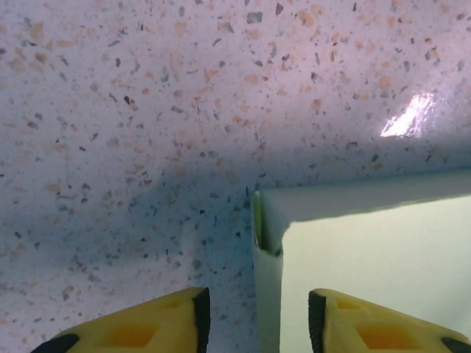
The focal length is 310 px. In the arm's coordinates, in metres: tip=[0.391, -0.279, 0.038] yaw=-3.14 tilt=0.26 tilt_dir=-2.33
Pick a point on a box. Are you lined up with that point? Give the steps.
Box: at (398, 271)
Going straight down, the gripper lands at: (247, 264)
Gap right in the picture ≈ 0.063 m
Gap up in the picture ≈ -0.009 m
Picture right, in the arm's axes = (cos(yaw), sin(yaw)) = (cos(-3.14), sin(-3.14)) = (-1.000, -0.002)
Picture up, in the arm's axes = (-sin(yaw), cos(yaw)) = (0.002, -1.000)
Move = gap right * picture right + gap up * picture up = 0.063 * (-1.000, -0.002) + (-0.009) * (0.002, -1.000) = (-0.063, 0.009) m
Target = tip + move = (0.391, -0.279) + (-0.063, 0.009) = (0.328, -0.270) m
Distance to move = sqrt((-0.063)^2 + 0.009^2) = 0.064 m
Lined up (within 0.02 m)? 0.064 >= 0.02, so no
